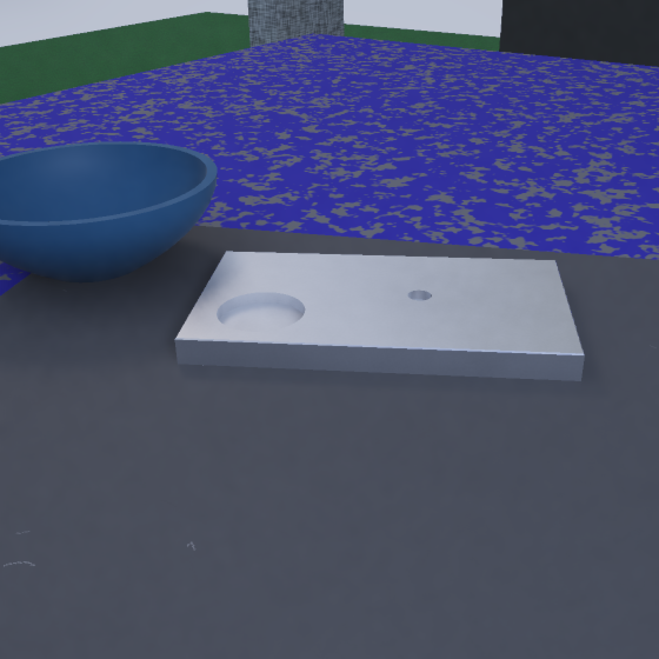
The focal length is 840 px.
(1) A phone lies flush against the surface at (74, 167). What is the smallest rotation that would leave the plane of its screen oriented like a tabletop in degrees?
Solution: 65 degrees.
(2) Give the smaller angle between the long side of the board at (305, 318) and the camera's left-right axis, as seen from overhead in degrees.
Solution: 7 degrees.
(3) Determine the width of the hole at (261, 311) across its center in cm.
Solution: 3.5 cm.
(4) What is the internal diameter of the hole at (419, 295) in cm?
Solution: 1.0 cm.
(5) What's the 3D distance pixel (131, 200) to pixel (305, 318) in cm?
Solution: 15.8 cm.
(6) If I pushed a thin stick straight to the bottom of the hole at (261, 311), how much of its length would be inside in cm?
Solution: 0.5 cm.
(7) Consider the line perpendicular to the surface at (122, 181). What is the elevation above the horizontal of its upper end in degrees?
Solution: 39 degrees.
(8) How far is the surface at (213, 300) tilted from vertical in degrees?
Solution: 90 degrees.
